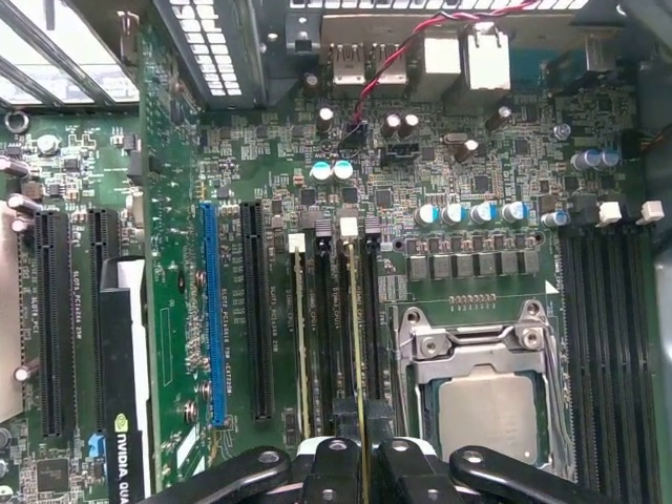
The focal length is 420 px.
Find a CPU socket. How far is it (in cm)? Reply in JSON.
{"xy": [483, 387], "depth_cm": 18.0}
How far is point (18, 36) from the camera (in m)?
0.12
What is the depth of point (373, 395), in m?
0.18
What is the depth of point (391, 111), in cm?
18.4
